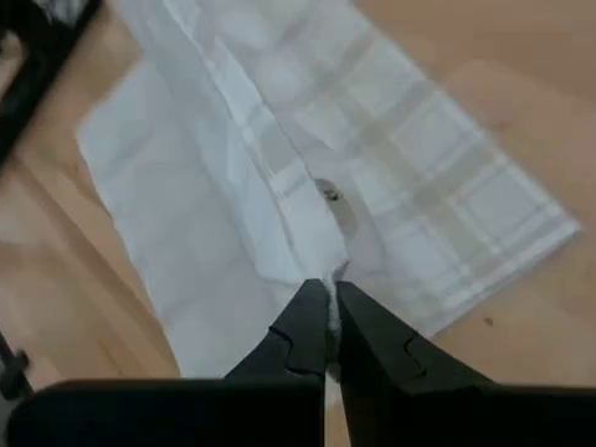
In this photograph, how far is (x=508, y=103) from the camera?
0.318 metres

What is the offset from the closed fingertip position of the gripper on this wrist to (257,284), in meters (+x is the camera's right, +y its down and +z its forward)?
(-0.048, 0.039, 0.268)

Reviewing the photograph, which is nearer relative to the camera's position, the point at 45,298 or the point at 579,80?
the point at 579,80

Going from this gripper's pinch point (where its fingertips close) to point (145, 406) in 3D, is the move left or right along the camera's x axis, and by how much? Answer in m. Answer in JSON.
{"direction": "left", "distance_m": 0.023}

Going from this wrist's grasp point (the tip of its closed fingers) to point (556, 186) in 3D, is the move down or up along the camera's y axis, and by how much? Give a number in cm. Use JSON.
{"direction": "up", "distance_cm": 4.6}

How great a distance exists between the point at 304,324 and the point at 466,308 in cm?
26.0

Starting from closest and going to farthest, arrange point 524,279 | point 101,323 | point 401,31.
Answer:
1. point 524,279
2. point 401,31
3. point 101,323

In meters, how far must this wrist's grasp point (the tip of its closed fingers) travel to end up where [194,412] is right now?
0.076

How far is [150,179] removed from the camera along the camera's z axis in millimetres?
469

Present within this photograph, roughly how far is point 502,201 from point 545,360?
0.116 m

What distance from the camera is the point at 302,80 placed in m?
0.407

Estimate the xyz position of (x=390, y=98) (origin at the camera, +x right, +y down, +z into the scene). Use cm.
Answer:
(8.3, -11.2, 36.1)

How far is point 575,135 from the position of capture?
29.4 cm

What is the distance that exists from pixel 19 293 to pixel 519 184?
59.9 cm

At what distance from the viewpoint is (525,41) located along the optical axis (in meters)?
0.322

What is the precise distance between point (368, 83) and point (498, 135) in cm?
12.5

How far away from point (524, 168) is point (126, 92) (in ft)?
1.542

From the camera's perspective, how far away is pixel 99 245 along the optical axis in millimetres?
484

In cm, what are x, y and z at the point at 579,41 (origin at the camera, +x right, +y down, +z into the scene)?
(21.5, -13.9, 30.6)

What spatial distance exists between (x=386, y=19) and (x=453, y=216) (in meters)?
0.202

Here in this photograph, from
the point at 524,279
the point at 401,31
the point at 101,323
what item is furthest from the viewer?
the point at 101,323

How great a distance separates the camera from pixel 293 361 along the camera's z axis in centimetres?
6.3

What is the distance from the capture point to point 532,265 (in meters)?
0.288

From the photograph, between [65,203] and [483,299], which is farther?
[65,203]

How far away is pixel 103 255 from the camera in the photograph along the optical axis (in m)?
0.478

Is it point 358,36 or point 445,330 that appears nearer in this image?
point 445,330

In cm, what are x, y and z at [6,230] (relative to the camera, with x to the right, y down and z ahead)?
(-41.9, 1.0, 57.1)
